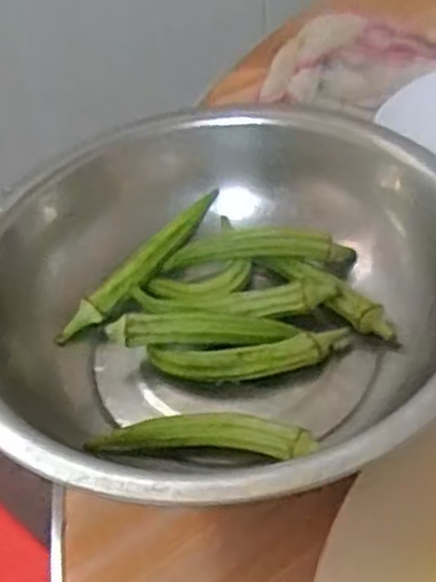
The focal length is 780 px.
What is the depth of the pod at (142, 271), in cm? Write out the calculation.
Opposite edges: (55, 341), (216, 196)
Physical size ~ 13.9 cm
Size in the image = sqrt((216 - 55)**2 + (341 - 196)**2) = 217 px
Depth = focal length * physical size / size in the image = 780 * 13.9 / 217 = 50.0 cm
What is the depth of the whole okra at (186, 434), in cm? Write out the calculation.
Opposite edges: (93, 438), (316, 447)
Physical size ~ 11.9 cm
Size in the image = sqrt((316 - 93)**2 + (447 - 438)**2) = 223 px
Depth = focal length * physical size / size in the image = 780 * 11.9 / 223 = 41.6 cm
